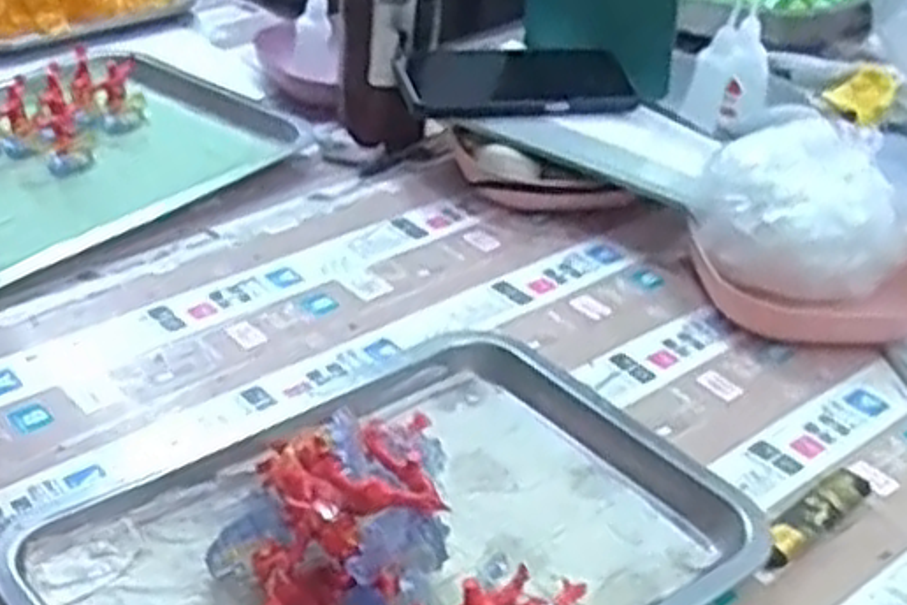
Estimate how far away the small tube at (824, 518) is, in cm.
52.8
